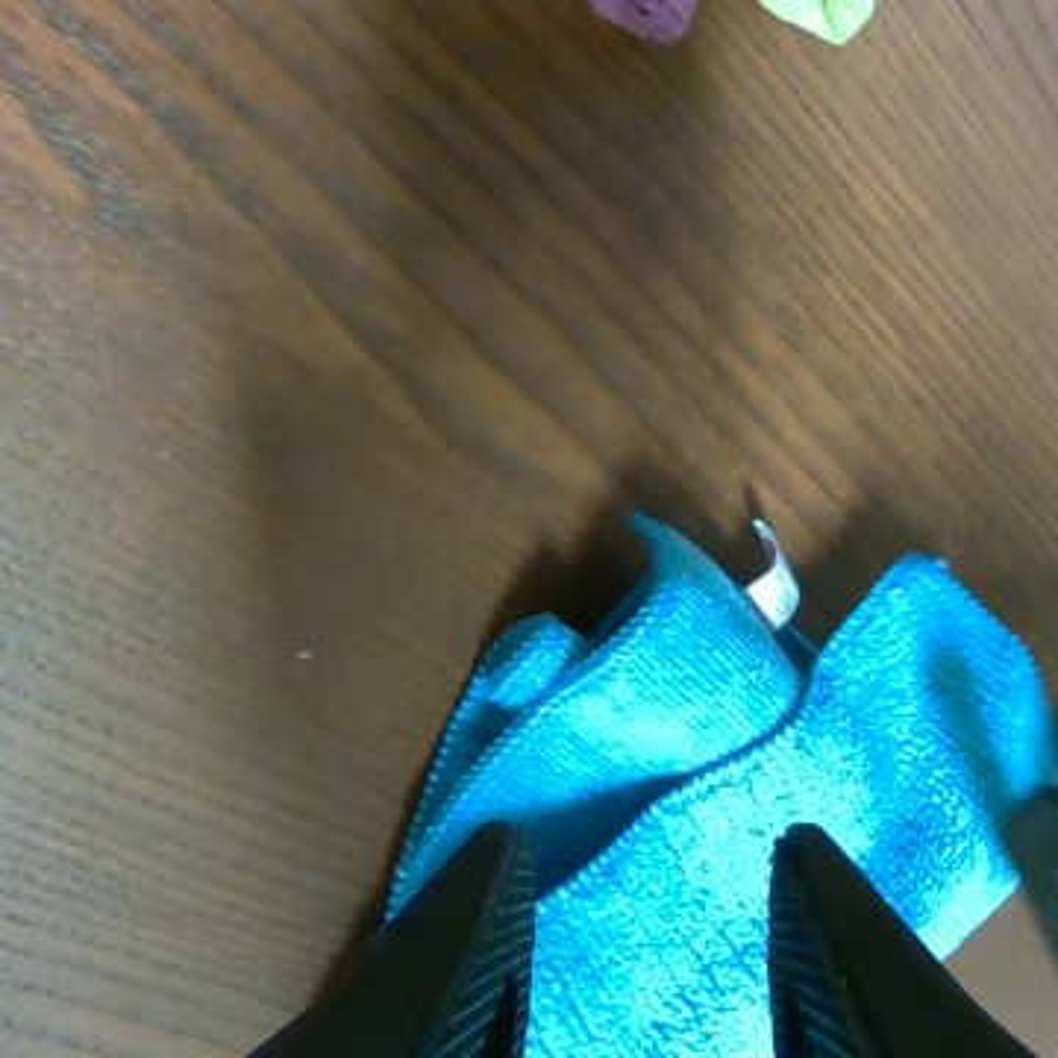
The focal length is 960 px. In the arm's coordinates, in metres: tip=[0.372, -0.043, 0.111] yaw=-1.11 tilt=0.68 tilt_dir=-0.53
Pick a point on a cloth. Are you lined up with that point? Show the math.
Cloth: pixel (650, 739)
Where the gripper would land if lowered vertically: (301, 641)
Error right in the image ≈ 0.061 m
Error up in the image ≈ -0.021 m
Image right, in the arm's axes = (cos(yaw), sin(yaw)) = (cos(-1.11), sin(-1.11)) = (0.445, -0.896)
Image up, in the arm's axes = (-sin(yaw), cos(yaw)) = (0.896, 0.445)
Move = error right × image right + error up × image up = 0.061 × (0.445, -0.896) + (-0.021) × (0.896, 0.445) = (0.008, -0.064) m
Target = tip + move = (0.372, -0.043) + (0.008, -0.064) = (0.380, -0.107) m
Distance to move = √(0.008² + (-0.064)²) = 0.064 m
Lined up (within 0.02 m)? 0.064 ≥ 0.02, so no
